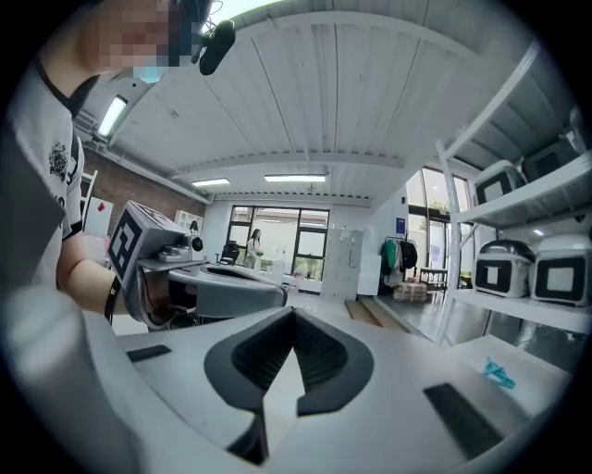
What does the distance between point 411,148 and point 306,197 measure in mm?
2730

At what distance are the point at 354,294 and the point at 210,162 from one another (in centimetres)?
445.3

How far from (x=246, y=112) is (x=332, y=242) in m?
3.050

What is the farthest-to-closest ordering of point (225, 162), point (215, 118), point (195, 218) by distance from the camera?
point (195, 218) → point (225, 162) → point (215, 118)

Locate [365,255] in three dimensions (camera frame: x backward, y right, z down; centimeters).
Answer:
(-310.4, 168.2, 45.6)

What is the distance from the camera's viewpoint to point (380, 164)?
1915 mm

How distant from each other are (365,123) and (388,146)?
579mm

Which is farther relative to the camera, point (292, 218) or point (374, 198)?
point (292, 218)

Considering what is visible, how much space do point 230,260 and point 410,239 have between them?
13.754 ft

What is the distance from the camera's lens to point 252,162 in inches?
91.74

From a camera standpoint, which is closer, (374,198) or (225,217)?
(374,198)

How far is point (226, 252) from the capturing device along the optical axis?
265.0cm

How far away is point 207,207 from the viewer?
459.0 centimetres

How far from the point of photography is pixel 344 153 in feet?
6.700

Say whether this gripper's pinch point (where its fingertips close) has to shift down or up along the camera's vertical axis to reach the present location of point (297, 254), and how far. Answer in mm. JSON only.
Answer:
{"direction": "down", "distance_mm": 474}

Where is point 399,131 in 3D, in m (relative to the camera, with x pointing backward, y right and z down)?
(-1.358, 1.401, -1.405)

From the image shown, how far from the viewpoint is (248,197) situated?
420.5 centimetres

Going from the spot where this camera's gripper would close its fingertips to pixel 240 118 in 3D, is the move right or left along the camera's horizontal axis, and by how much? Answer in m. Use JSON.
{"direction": "left", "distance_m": 0.761}

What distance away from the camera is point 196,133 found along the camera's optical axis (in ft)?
5.637

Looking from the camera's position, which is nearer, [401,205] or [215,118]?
[215,118]

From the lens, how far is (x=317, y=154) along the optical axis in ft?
6.959

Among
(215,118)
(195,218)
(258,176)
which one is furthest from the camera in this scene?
(195,218)

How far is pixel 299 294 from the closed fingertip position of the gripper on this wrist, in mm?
3602

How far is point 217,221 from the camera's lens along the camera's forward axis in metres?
4.455

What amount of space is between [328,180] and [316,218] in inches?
50.29

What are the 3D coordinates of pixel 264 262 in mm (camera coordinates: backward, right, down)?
(-4137, -948, 806)

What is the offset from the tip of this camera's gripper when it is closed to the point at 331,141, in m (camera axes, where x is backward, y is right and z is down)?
(-1.730, 0.556, -1.486)
